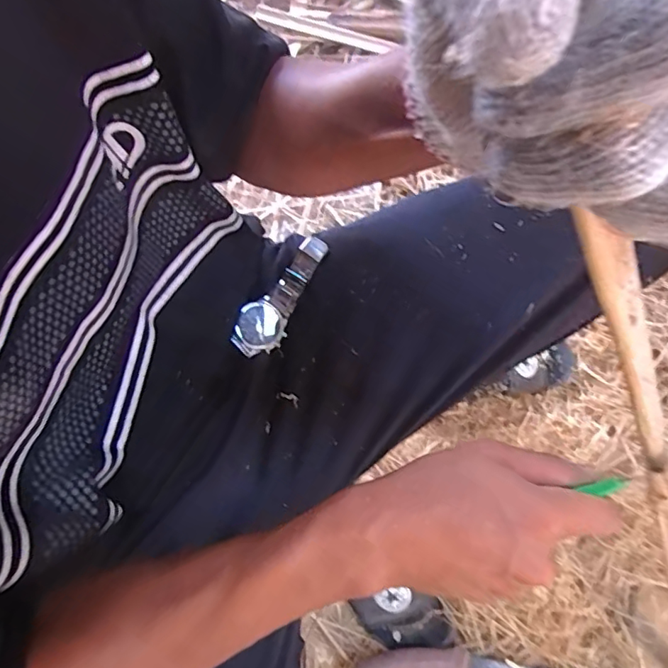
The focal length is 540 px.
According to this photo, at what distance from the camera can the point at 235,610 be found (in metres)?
0.264

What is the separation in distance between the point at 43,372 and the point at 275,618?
6.96 inches

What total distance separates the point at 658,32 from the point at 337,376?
0.336 meters

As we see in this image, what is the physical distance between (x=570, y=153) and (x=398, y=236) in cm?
28.9

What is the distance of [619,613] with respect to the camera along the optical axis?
642 mm

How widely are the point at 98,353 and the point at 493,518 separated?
0.248 m

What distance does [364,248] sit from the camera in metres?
0.418

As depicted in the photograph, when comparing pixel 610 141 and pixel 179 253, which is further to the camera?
pixel 179 253

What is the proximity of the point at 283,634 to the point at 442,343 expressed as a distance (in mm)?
263

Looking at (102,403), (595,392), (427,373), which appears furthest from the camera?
(595,392)

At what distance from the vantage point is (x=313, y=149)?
0.286m

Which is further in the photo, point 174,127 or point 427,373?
point 427,373

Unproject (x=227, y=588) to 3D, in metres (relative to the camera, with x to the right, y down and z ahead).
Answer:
(-0.052, 0.126, 0.267)

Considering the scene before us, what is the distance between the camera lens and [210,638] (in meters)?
0.266

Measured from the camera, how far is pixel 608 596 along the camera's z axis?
0.648 meters

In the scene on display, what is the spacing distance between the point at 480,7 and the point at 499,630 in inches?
27.82

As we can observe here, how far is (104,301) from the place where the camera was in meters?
0.318

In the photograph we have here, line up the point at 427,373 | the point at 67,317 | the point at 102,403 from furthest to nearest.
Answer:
the point at 427,373 > the point at 102,403 > the point at 67,317

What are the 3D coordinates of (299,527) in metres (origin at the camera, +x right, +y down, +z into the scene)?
(-0.017, 0.097, 0.270)

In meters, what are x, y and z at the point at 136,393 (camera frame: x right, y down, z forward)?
(-0.135, 0.040, 0.367)

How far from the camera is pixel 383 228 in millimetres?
415

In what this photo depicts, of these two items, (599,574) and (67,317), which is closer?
(67,317)

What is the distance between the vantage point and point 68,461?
0.325 m
